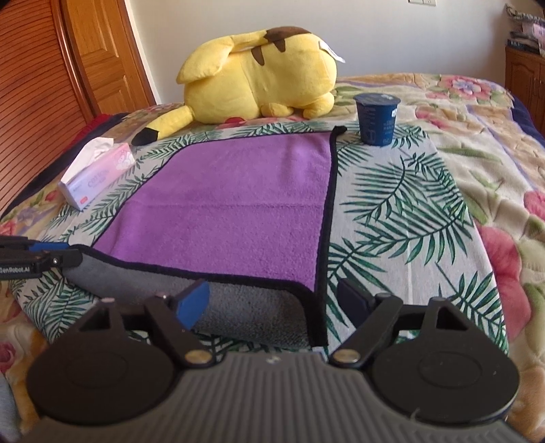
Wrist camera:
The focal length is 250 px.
Tell me if the palm-print cloth at (402, 218) is nearer to the camera than 49 cm.
Options: Yes | No
Yes
Is distance camera to the spot at (228, 86) smaller than 30 cm?
Options: Yes | No
No
Is the spot at (404, 160) located more distant from the camera compared to the spot at (164, 69)?
Options: No | Yes
No
Find the distance between the spot at (137, 246) and the camera.
Options: 24.5 cm | 12.8 cm
24.5 cm
Guess how far the spot at (375, 144) is from the lens.
Options: 63.8 cm | 126.0 cm | 248.8 cm | 32.3 cm
32.3 cm
How far from the camera would you say the spot at (477, 213) is?
Options: 4.7 cm | 2.1 cm | 22.5 cm | 10.3 cm
22.5 cm
what is distance of the spot at (206, 330) to the camera
Options: 36.2 cm | 24.1 cm | 16.0 cm
16.0 cm
